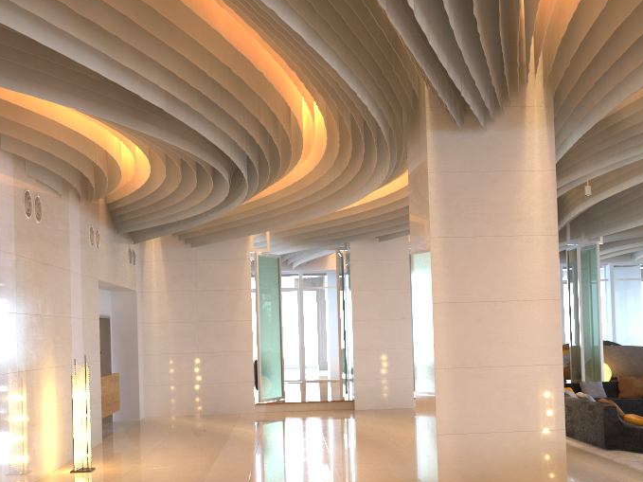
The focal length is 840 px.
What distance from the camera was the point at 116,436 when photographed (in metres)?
14.1

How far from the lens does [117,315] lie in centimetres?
1696

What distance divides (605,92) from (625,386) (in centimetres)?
884

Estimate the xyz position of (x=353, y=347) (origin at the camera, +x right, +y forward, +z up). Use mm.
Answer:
(671, 17394, -2213)

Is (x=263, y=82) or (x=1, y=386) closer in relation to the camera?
(x=263, y=82)

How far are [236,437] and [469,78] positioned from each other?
26.1ft

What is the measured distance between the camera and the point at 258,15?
5848 millimetres

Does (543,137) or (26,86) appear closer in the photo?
(26,86)

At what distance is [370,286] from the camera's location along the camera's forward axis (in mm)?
17553

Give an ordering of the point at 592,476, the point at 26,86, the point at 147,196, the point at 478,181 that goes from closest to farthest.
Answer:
the point at 26,86, the point at 478,181, the point at 592,476, the point at 147,196

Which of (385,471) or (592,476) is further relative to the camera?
(385,471)

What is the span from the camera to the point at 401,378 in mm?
17358

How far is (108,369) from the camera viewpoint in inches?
653

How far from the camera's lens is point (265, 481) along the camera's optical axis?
9.14 metres

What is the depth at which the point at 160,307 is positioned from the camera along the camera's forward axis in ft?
57.7

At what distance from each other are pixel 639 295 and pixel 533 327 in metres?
19.3

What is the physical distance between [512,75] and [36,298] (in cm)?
605

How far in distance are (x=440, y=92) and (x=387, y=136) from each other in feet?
5.77

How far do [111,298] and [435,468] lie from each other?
10.6 m

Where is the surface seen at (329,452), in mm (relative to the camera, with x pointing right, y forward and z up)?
(101, 11263, -2878)

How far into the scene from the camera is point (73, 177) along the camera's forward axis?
37.1 ft

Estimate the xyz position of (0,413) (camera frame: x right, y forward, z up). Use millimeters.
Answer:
(-3317, 8670, -1783)

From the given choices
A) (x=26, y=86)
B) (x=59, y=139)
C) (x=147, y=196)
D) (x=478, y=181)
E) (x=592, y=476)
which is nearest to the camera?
(x=26, y=86)
